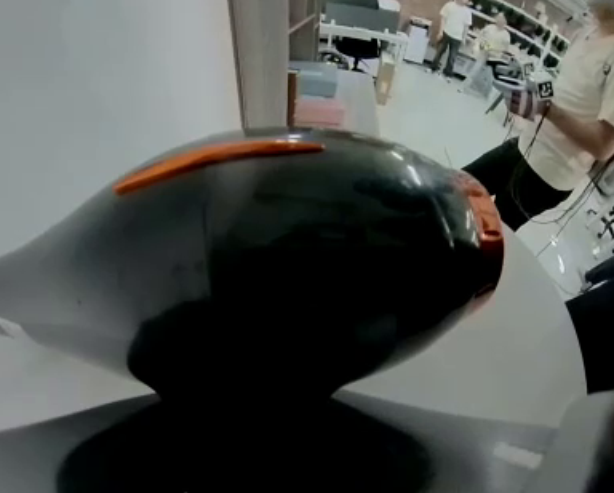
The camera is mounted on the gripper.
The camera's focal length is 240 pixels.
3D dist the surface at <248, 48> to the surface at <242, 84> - 4.2 in
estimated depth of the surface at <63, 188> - 8.1 in
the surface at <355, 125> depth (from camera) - 34.6 in
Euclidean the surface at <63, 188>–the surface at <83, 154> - 2.2 in
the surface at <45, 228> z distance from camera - 7.4 in
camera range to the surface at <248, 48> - 21.4 in
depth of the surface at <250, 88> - 25.0 in
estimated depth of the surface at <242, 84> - 24.7 in
